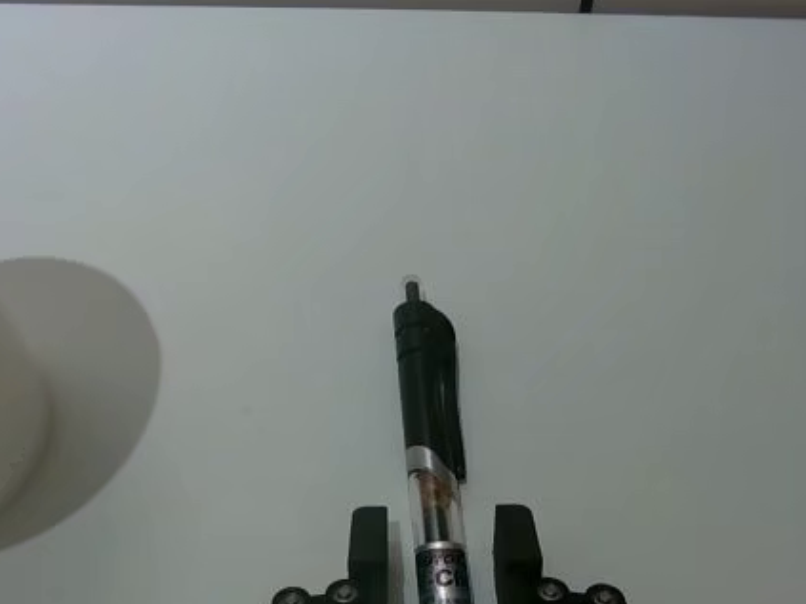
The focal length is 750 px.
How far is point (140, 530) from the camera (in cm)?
18.6
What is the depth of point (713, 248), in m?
0.228
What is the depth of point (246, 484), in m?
0.192
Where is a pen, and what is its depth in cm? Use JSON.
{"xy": [429, 433], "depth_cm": 19.0}
